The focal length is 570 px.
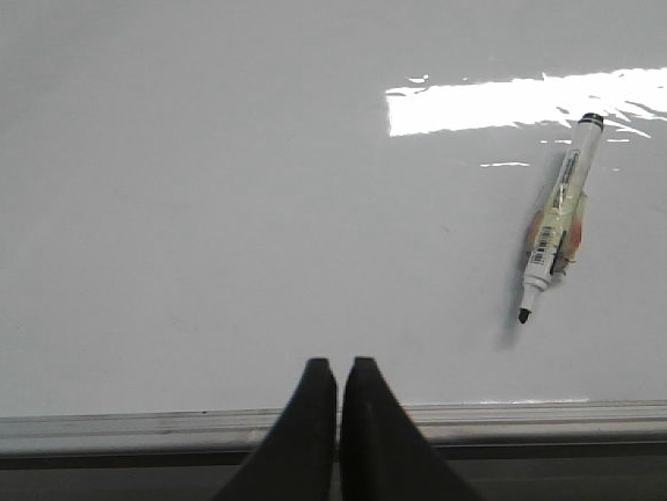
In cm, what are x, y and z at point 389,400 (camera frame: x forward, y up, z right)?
(9.5, -2.5, 0.9)

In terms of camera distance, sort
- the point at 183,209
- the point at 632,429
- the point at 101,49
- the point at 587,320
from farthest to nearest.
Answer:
the point at 101,49
the point at 183,209
the point at 587,320
the point at 632,429

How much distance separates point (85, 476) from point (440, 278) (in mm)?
223

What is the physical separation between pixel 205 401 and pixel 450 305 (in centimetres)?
14.9

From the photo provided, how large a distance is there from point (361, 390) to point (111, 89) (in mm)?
350

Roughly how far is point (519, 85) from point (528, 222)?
0.324 ft

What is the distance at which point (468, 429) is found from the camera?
314 mm

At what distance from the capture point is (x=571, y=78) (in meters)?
0.384

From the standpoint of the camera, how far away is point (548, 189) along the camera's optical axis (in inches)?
14.14

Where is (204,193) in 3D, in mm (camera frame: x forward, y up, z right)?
(359, 36, -81)

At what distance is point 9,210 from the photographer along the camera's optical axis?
14.01 inches

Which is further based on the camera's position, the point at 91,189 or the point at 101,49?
the point at 101,49

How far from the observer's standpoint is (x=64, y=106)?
0.380m

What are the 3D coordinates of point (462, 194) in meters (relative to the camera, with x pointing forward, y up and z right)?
(0.358, 0.035, 0.081)

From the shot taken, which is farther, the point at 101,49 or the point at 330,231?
the point at 101,49

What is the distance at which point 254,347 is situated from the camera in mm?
328

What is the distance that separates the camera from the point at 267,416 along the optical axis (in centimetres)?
31.5

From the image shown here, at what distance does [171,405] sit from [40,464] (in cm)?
7.4

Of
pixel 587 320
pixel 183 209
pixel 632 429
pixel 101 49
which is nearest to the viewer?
pixel 632 429

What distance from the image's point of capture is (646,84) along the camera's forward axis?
15.05 inches

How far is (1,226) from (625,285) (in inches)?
14.78

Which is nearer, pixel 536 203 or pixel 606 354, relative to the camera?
pixel 606 354

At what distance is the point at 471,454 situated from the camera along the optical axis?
0.318 meters
